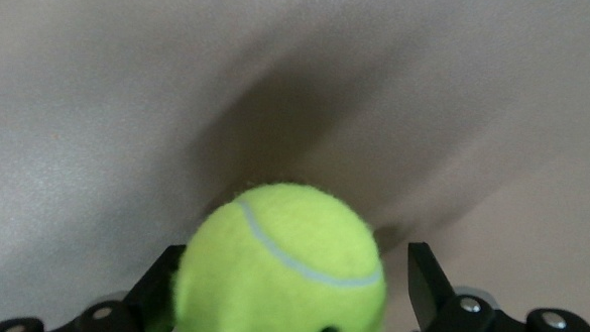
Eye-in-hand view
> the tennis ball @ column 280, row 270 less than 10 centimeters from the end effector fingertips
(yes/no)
Yes
